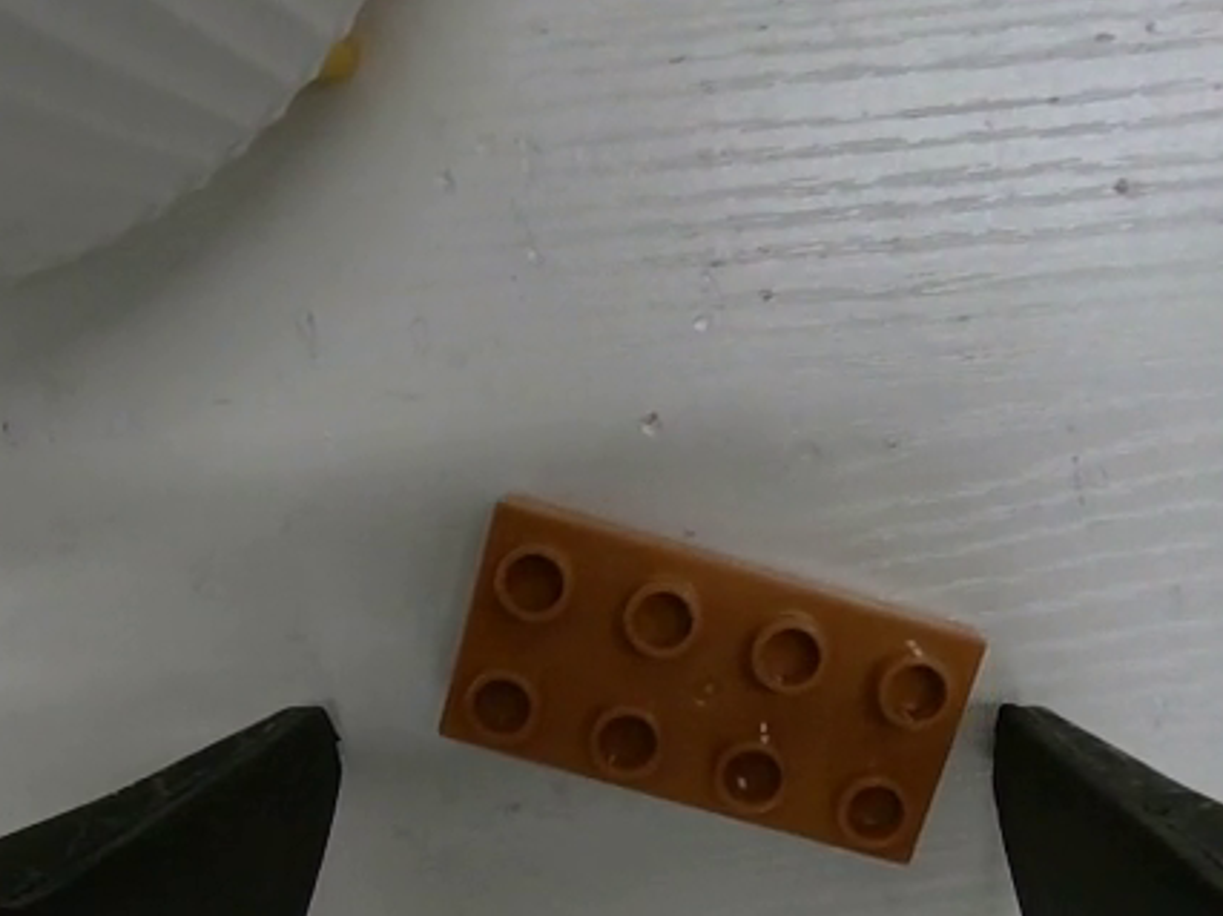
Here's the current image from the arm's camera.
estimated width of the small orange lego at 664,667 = 3.1 centimetres
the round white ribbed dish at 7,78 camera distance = 8.0 centimetres
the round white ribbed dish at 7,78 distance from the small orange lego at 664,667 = 8.9 centimetres
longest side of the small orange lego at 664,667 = 6.3 centimetres
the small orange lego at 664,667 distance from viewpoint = 14.1 centimetres
